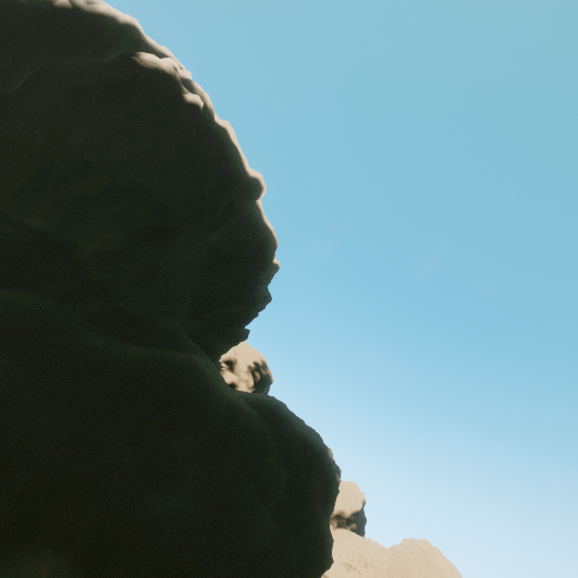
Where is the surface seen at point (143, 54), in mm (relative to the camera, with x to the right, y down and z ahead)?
(-9852, -15856, 25504)

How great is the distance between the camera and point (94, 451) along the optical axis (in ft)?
64.8

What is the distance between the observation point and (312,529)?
22.4 metres

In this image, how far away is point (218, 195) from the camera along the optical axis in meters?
32.3

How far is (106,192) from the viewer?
25.5 m

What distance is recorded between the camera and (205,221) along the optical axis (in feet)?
102

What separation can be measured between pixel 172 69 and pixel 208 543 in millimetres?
30782

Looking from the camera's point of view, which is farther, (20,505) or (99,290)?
(99,290)

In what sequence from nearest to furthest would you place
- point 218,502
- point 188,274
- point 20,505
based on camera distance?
point 20,505, point 218,502, point 188,274

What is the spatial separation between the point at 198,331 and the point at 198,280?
17.2 ft

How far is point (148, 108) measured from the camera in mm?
24728

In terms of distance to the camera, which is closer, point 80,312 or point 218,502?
point 218,502

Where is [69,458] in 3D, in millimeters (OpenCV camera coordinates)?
(-11439, 8922, 18514)

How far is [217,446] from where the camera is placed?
23.3 meters

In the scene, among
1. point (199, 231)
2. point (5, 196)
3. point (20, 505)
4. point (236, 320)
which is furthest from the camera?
point (236, 320)

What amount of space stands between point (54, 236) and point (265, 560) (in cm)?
2498

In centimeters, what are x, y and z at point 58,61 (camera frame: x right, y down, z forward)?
(-1386, -1366, 2295)

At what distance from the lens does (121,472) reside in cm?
2029

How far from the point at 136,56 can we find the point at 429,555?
8963 cm

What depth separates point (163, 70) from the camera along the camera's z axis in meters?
26.0

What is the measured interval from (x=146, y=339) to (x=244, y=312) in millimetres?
13154

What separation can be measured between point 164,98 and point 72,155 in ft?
23.9
